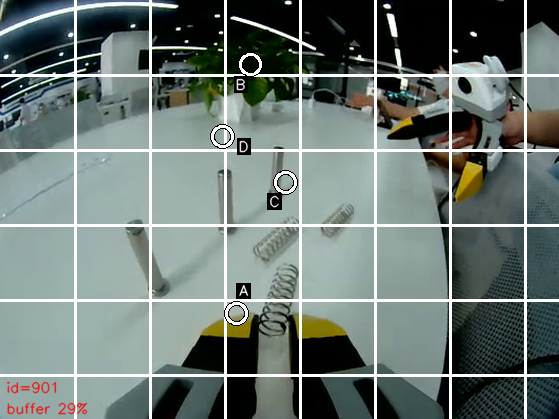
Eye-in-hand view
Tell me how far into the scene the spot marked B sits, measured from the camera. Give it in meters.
The depth is 0.505 metres.
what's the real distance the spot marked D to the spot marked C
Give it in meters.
Somewhere around 0.268 metres.
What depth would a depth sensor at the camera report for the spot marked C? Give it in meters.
Roughly 0.300 metres from the viewpoint.
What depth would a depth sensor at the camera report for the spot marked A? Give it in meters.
That's 0.132 metres.
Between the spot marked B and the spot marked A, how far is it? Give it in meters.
That's roughly 0.591 metres.
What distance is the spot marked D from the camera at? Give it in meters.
0.485 metres or so.
